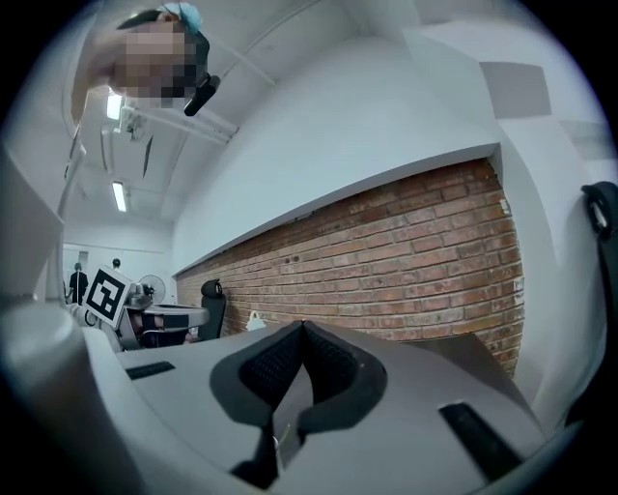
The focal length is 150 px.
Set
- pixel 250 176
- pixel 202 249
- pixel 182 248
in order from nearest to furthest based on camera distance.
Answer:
pixel 250 176 < pixel 202 249 < pixel 182 248

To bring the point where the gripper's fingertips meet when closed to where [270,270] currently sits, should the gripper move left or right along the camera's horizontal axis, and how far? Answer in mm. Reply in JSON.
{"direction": "left", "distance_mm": 236}

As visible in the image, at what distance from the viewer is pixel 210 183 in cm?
149.2

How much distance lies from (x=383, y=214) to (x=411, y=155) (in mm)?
258

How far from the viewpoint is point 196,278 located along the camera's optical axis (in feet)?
6.319

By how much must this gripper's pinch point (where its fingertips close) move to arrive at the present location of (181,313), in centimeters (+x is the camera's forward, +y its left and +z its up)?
(6.1, 18.3, -4.3)

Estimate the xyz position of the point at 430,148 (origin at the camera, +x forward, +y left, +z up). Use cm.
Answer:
(35.9, -42.7, 35.3)

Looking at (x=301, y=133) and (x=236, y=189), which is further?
(x=236, y=189)

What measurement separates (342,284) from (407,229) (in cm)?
37.1

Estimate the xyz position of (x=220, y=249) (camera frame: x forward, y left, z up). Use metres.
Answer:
(1.223, 0.797, -0.003)

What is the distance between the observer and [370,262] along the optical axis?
59.8 centimetres

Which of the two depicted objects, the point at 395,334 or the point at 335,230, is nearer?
the point at 395,334

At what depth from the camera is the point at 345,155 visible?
0.549 meters

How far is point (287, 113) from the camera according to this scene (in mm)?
808

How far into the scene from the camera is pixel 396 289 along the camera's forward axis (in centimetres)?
52.5

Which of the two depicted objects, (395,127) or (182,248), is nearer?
(395,127)

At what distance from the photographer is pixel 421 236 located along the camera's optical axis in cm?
48.6

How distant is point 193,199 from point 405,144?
2714mm

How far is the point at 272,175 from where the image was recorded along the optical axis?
80.5cm

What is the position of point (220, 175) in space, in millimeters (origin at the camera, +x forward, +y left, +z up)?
(1326, 928, 790)

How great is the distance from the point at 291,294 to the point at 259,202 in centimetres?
58.9

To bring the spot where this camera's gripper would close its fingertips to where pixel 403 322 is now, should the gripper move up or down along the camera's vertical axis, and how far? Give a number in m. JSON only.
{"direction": "down", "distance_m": 0.240}

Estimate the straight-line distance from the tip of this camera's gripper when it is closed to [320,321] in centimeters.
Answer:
67.9

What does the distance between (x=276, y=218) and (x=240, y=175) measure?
63.1cm

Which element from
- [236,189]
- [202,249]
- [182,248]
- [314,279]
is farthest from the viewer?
[182,248]

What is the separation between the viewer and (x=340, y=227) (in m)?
0.689

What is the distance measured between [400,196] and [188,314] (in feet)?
2.461
